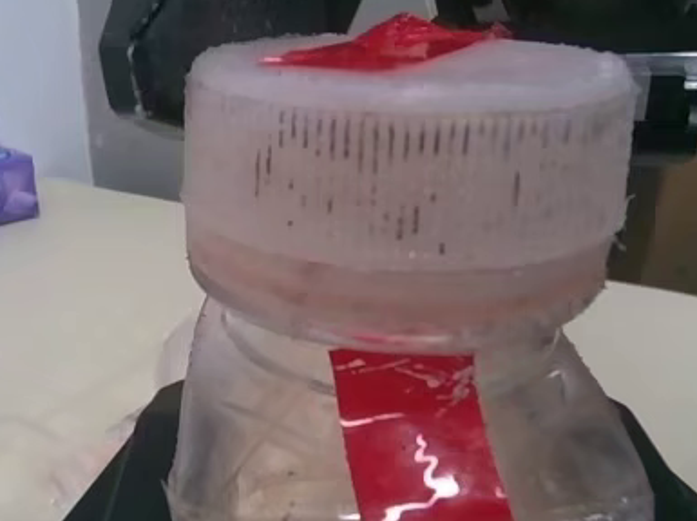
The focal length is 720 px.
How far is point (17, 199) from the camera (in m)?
0.696
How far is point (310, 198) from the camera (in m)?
0.056
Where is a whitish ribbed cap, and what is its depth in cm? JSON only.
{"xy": [439, 194], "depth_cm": 5.5}
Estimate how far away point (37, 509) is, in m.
0.313
